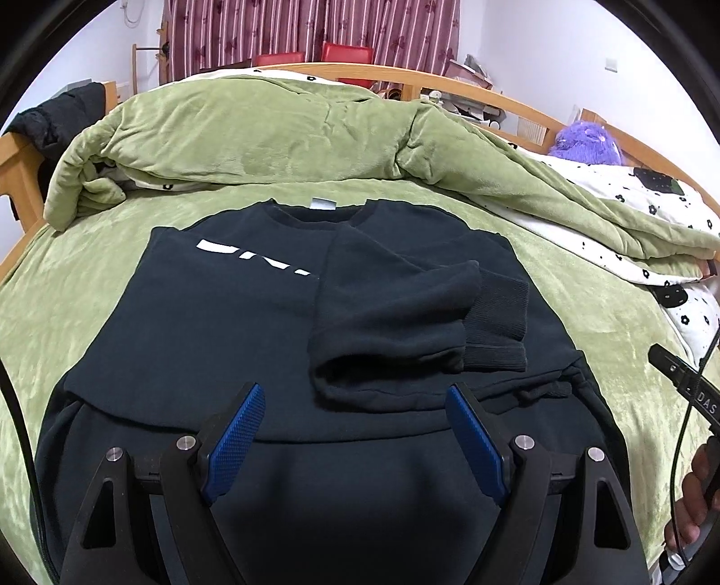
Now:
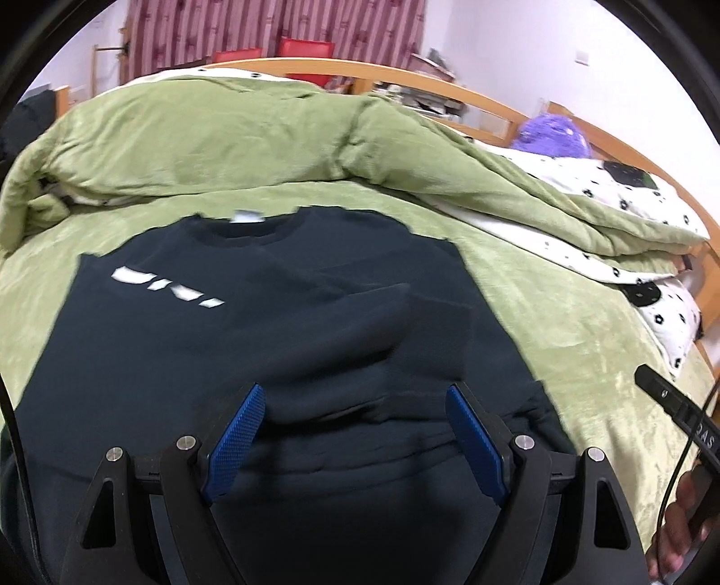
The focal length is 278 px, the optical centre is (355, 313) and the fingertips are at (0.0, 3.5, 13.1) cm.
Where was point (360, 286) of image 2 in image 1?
[433, 265]
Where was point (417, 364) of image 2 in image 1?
[486, 323]
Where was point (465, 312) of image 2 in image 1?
[524, 285]
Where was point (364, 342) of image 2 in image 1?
[449, 300]
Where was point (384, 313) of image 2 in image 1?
[464, 279]
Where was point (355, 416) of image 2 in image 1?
[439, 363]
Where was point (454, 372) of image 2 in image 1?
[515, 332]
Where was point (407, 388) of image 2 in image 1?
[479, 342]
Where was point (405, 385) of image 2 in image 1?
[478, 340]
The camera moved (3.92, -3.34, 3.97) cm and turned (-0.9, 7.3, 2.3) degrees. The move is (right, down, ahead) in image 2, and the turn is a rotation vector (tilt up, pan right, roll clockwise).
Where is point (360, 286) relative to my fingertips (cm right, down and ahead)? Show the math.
In image 1: (433, 265)
Lens distortion: too large to triangulate
Estimated depth ~ 27.0 cm
Right of the camera = (x - centre x) * depth / focal length = (360 - 355) * 27.0 / 278 = 0.5 cm
Down from the camera = (y - centre y) * depth / focal length = (286 - 313) * 27.0 / 278 = -2.6 cm
Offset = (right, down, depth) - fingertips = (0.5, -2.6, 27.0) - (0.0, 3.5, 13.1) = (0.5, -6.1, 13.9) cm
Would the fingertips close on that exact spot? no
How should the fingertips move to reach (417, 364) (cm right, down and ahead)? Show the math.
In image 1: (486, 323)
Lens distortion: small
Without the rotation = (486, 323) rotated by (0.9, -7.3, -2.3) degrees = (445, 314)
Parallax in y = 314 - 364 = -50 px
Pixels from centre = 314 - 313 = 1 px
Depth = (focal length * move down - pixels from centre * move ahead) / parallax = (278 * (-3.34) - 1 * 3.97) / (-50) = (-928.52 - 3.97) / (-50) = -932.49 / (-50) = 18.6 cm
Right of the camera ~ 4.3 cm
Down from the camera ~ 3.6 cm
Offset = (right, down, depth) - fingertips = (4.3, 3.6, 18.6) - (0.0, 3.5, 13.1) = (4.3, 0.1, 5.5) cm
Would the fingertips close on that exact spot? no
